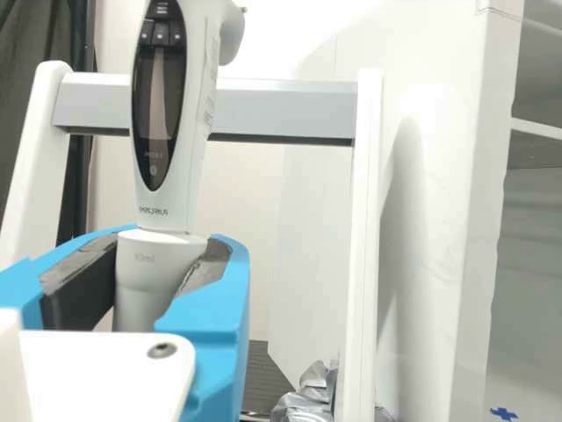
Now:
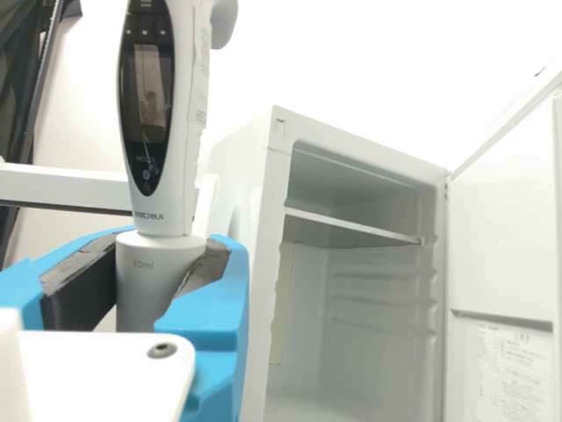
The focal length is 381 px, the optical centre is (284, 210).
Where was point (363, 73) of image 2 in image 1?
out of view
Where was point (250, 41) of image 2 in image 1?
out of view
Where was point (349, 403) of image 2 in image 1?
[519, 365]
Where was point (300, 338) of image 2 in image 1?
hidden
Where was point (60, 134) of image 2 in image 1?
[122, 48]
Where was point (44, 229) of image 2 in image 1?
[121, 156]
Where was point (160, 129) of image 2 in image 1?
moved
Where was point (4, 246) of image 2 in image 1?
[85, 177]
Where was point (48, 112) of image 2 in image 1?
[106, 22]
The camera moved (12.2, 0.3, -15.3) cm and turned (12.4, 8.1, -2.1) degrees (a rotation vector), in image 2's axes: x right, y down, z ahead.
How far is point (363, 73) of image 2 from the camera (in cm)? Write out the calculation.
Match in image 1: out of view, so can't triangulate
Depth by eye ≈ 100.5 cm
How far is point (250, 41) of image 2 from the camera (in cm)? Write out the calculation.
Match in image 1: out of view, so can't triangulate
Depth by eye ≈ 116.4 cm
